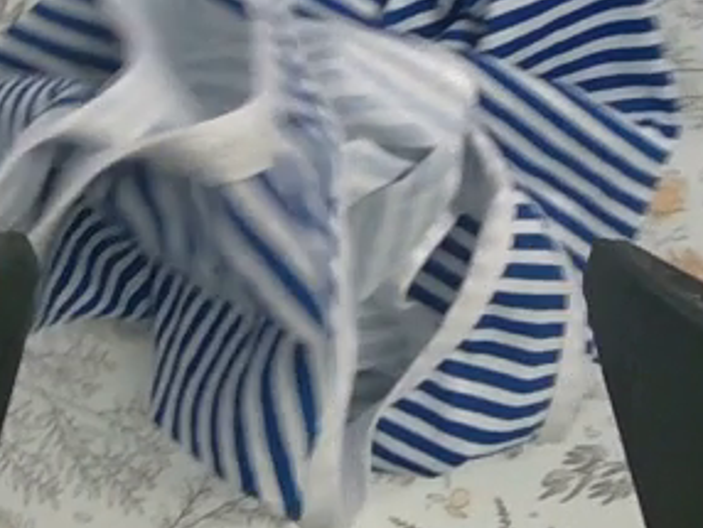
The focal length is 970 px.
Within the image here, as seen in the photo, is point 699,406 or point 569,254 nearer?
point 699,406

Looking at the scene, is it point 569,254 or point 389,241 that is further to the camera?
point 569,254

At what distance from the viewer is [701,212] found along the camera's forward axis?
401 mm

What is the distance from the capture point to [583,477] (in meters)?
0.40

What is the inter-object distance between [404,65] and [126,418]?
0.15 meters

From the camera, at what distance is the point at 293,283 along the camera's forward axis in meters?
0.21

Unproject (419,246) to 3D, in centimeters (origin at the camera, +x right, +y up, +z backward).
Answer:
(2.0, 0.6, -29.2)

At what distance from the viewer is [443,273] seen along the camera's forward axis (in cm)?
30.0

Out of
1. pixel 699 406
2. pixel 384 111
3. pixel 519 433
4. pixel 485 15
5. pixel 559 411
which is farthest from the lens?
pixel 559 411

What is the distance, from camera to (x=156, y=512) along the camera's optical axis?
1.100ft

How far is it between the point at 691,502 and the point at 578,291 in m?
0.25

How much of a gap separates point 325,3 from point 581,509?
8.84 inches

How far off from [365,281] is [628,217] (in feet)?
0.37

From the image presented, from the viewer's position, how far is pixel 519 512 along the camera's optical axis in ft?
1.27

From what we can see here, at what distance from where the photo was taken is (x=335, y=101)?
25.6 cm

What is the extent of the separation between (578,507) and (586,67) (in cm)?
17.7

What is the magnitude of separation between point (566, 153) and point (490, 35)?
48 millimetres

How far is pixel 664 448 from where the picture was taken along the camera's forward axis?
0.411ft

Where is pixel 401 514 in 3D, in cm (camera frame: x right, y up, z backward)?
(1.8, -9.1, -36.8)

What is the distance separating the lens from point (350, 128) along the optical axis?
0.25 meters

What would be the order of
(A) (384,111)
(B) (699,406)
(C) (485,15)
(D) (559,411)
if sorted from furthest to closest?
1. (D) (559,411)
2. (C) (485,15)
3. (A) (384,111)
4. (B) (699,406)

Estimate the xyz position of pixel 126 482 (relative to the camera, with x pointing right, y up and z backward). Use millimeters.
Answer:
(-75, -72, -330)

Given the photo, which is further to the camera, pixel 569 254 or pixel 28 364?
pixel 569 254
